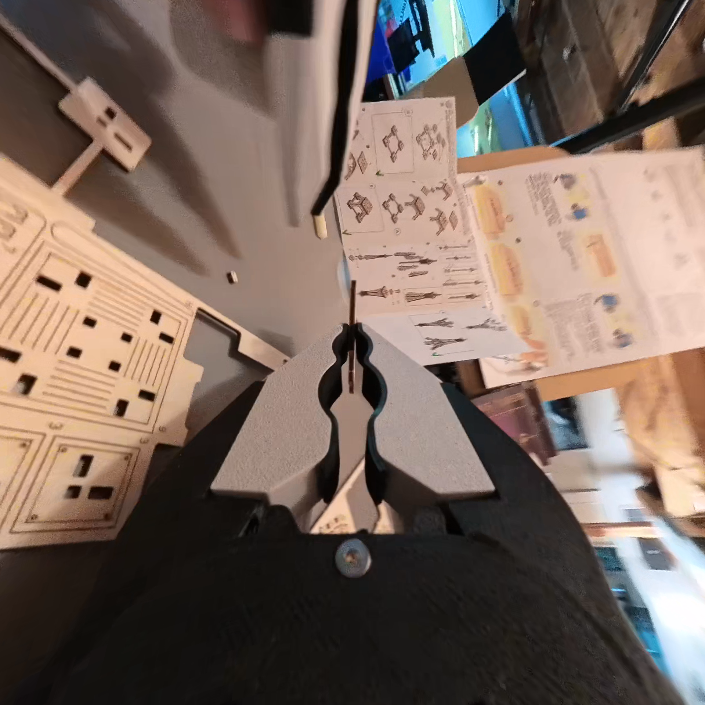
The point at 196,33 lies at roughly 102mm from the camera.
Going straight from the point at 10,686 to the laser-cut wooden sheet near 95,362 covers 76mm.
The point at 652,376 sits 4362mm from the camera.
From the viewpoint of this photo, the laser-cut wooden sheet near 95,362 is 93mm away.
The real-world distance between the point at 674,429 and the point at 196,33 is approximately 6443mm.
Between the point at 674,429 and the point at 384,375, the nearer to the camera turns out to be the point at 384,375.
From where the picture was taken, the point at 31,161 is about 95mm away.
From the viewpoint of this photo, the point at 8,146 is 90mm away.
